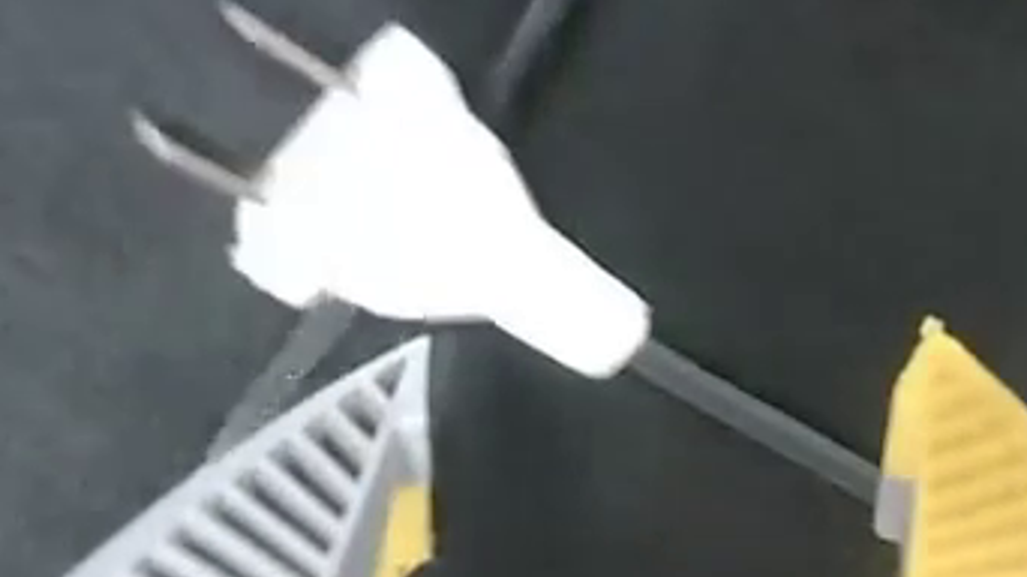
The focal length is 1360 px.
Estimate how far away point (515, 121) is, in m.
0.14
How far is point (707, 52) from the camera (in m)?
0.14
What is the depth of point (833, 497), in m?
0.16
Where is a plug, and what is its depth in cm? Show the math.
Position in the image: (394, 208)
Edges: (287, 299), (487, 131)
Apparent span = √((487 − 287)² + (299 − 131)²) = 261 px
True span ≈ 2.7 cm
Distance = focal length × true span ÷ apparent span = 1360 × 2.7 ÷ 261 = 14.1 cm
